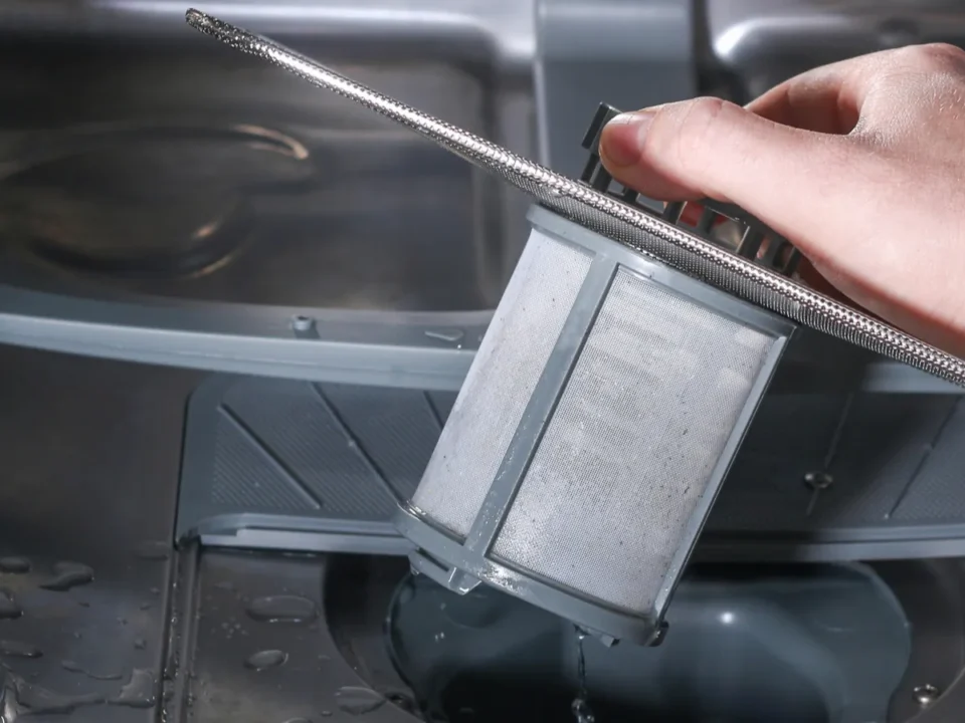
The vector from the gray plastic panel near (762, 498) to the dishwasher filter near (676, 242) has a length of 0.168 m.
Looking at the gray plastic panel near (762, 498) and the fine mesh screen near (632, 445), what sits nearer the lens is the fine mesh screen.
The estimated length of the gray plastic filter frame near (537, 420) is 0.087 m.
